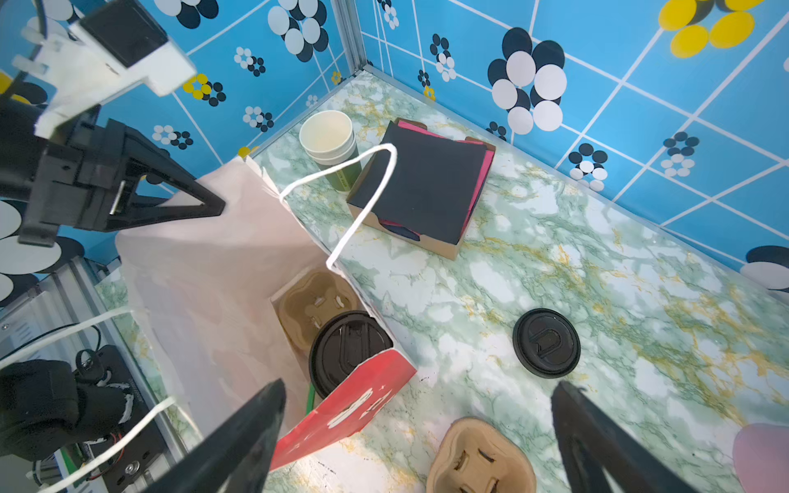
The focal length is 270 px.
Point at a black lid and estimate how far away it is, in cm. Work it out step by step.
Position in the image: (546, 343)
Edges: (519, 359), (574, 328)
Span in pixels = √((574 − 519)² + (359 − 328)²) = 63 px
True span ≈ 9.1 cm
Depth = focal length × true span / span in pixels = 270 × 9.1 / 63 = 39.0 cm
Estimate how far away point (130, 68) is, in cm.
17.8
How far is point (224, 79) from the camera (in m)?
0.538
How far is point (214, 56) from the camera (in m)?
0.507
